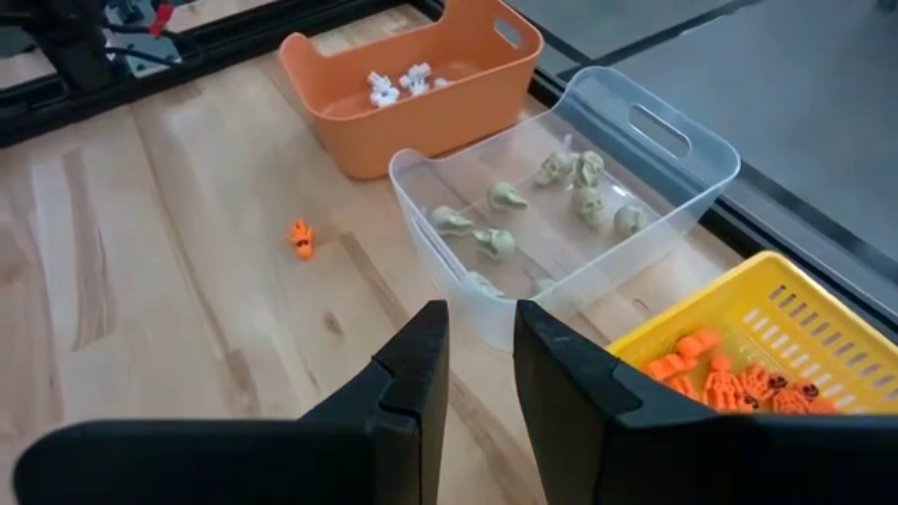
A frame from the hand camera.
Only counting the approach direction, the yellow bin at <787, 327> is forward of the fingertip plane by 5.7 inches.
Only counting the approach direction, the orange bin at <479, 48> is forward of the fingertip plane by 16.0 inches.
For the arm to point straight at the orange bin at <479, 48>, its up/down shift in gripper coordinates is 3.4 inches up.
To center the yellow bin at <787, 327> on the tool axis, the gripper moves 7.7 inches to the right and 3.3 inches down.
